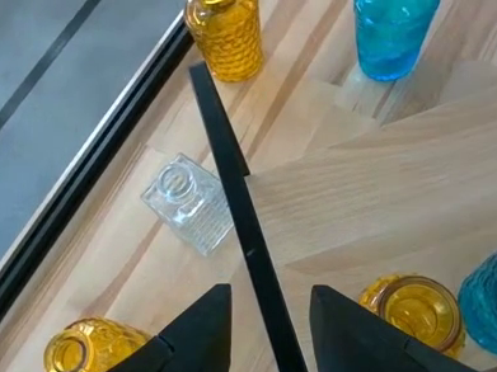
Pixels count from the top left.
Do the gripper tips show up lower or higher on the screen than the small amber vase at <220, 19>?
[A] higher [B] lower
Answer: [B]
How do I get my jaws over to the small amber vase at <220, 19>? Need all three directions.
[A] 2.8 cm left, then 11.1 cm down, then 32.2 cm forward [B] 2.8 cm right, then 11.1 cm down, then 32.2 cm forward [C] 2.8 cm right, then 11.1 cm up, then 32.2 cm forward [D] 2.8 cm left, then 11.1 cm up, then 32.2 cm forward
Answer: [D]
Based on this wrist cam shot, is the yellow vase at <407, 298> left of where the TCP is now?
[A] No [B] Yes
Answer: [A]
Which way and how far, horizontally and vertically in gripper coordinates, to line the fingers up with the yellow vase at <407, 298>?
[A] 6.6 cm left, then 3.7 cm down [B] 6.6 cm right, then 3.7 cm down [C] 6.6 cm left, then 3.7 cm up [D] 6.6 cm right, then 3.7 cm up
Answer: [B]
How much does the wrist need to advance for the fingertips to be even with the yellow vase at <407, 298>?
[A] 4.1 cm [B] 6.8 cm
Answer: [B]
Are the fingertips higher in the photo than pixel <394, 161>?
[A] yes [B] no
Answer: [B]
